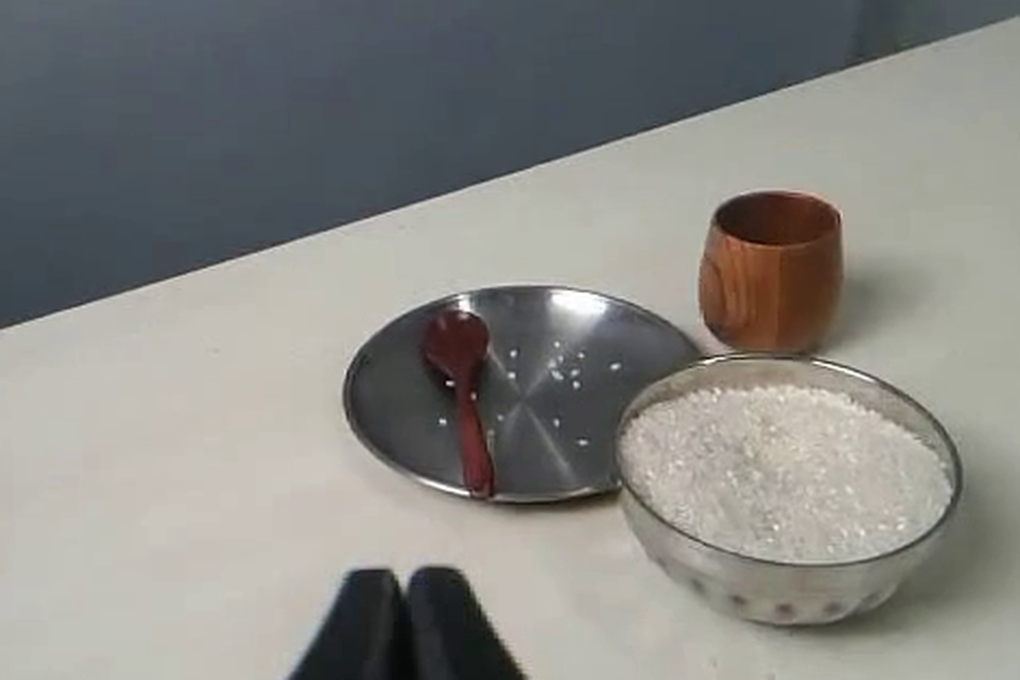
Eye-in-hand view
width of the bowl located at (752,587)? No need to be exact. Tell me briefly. The physical width of the bowl located at (752,587) comes out to 13 cm.
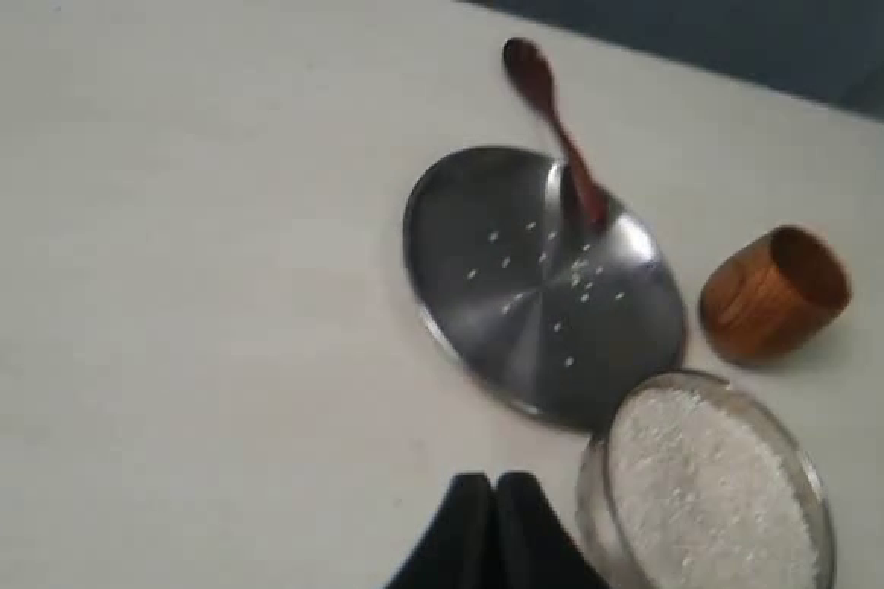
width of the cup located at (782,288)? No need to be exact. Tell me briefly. The physical width of the cup located at (782,288) comes out to 10 cm.
